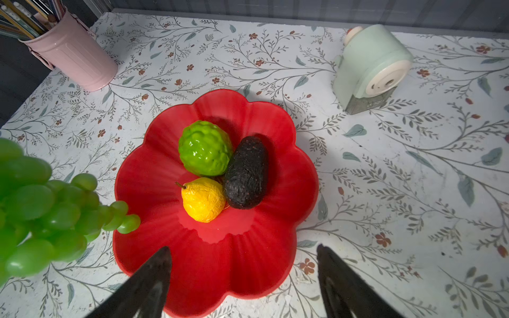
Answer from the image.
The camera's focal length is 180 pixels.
To reach the pale green sharpener, the small yellow fruit at (204, 199) would have to move horizontally in the image, toward the right.
Horizontal move in the image needed to bring the red flower-shaped fruit bowl at (234, 254) to the pale green sharpener: right.
Gripper direction (vertical, image) to get closer to the pale green sharpener: up.
